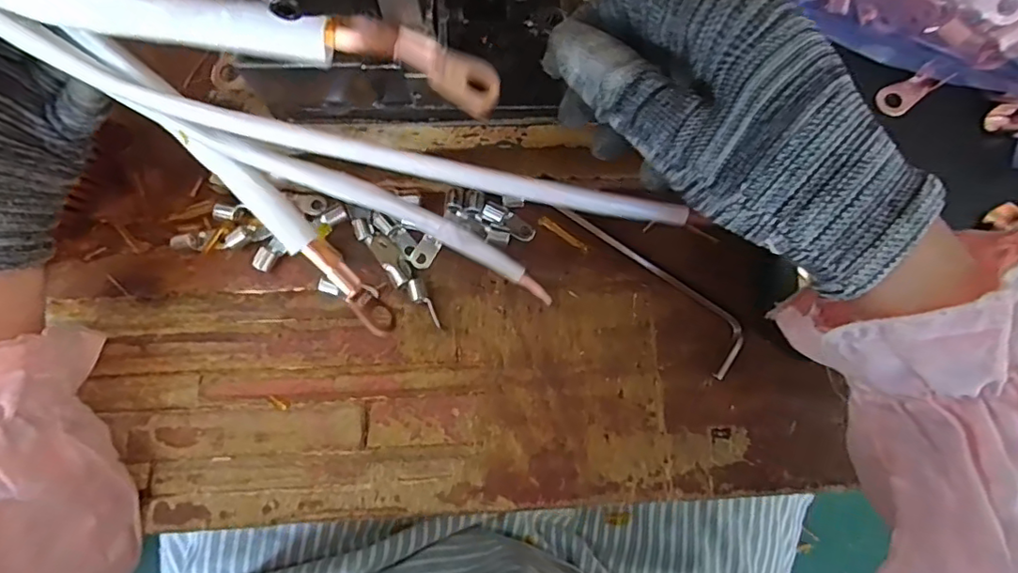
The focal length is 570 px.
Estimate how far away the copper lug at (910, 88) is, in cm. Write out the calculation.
Opposite edges: (884, 114), (955, 72)
True span ≈ 4.8 cm
Apparent span = √((955 - 884)² + (114 - 72)²) = 82 px
Depth = focal length · true span / apparent span = 570 · 4.8 / 82 = 33.4 cm
